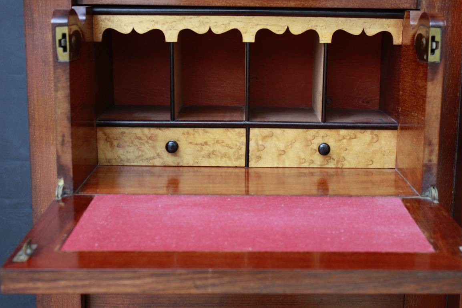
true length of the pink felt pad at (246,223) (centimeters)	43.8
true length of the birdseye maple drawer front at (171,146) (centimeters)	22.8
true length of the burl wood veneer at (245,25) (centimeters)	46.3
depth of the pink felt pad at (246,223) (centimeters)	117.3
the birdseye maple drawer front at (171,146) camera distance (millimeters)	1409
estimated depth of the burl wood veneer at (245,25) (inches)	54.0
